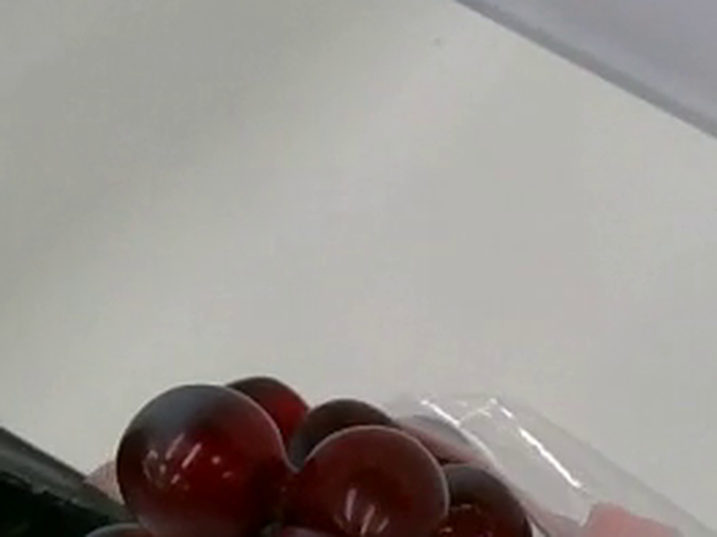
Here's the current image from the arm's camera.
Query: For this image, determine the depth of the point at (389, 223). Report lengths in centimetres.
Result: approx. 60.8 cm
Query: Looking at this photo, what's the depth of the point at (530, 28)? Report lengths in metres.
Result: approx. 0.731 m
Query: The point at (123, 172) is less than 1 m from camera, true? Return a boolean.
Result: true
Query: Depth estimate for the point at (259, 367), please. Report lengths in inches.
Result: approx. 21.2 in
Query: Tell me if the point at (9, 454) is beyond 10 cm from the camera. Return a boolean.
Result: true
